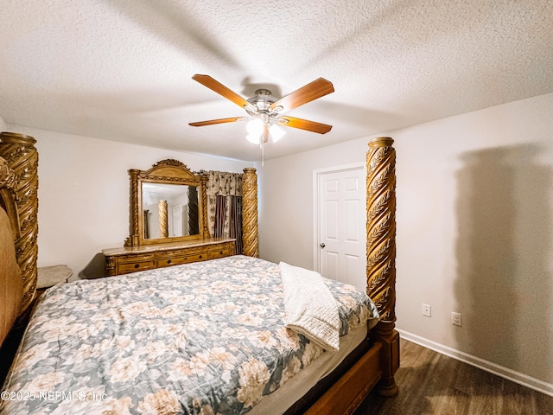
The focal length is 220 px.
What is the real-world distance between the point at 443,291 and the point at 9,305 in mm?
3234

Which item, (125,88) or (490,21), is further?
(125,88)

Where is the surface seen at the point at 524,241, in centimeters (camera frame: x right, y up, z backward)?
(204, -28, -184)

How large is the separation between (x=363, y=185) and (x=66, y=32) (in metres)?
2.89

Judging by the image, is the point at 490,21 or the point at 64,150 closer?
the point at 490,21

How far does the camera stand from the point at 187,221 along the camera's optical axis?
3605 mm

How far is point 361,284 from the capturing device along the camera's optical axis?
2.97m

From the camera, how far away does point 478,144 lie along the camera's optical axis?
6.79 ft

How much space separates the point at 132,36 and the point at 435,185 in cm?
274

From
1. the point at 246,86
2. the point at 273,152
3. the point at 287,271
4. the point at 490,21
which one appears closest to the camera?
the point at 490,21

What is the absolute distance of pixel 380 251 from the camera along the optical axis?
5.64 ft

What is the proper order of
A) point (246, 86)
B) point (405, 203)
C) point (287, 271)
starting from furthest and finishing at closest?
point (405, 203), point (287, 271), point (246, 86)

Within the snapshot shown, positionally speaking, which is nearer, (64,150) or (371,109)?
(371,109)

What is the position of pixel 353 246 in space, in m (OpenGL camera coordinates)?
(1.04, -0.53, -3.02)

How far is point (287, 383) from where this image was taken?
40.5 inches

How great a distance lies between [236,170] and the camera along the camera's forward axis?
422cm

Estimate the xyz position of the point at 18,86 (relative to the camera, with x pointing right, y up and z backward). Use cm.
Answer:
(-188, 89, -163)

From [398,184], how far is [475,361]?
5.90 ft

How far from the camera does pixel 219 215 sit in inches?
154

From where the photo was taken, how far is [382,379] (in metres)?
1.72

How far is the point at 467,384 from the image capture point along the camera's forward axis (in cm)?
182

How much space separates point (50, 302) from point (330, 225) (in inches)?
115

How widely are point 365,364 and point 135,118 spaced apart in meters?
2.87
